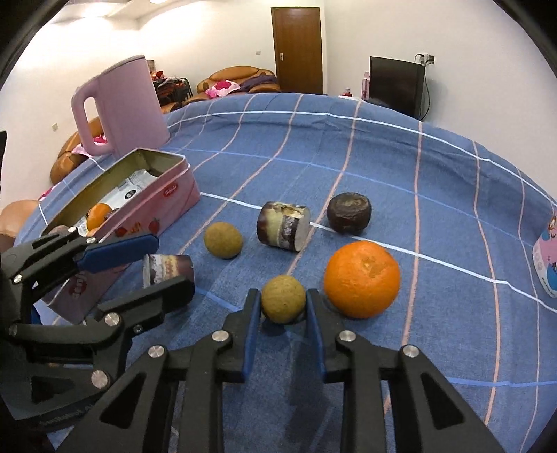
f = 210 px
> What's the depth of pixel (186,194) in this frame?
19.2 centimetres.
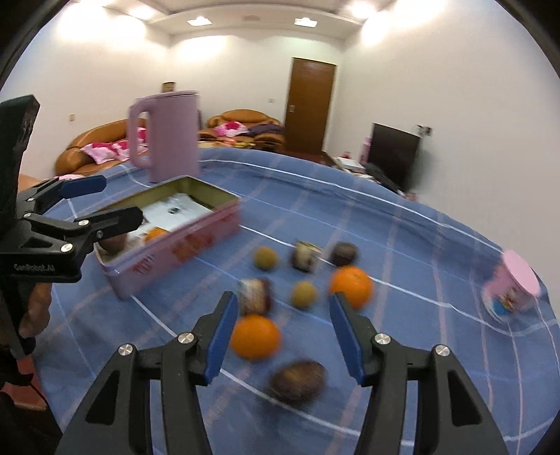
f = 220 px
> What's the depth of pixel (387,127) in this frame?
152.6 centimetres.
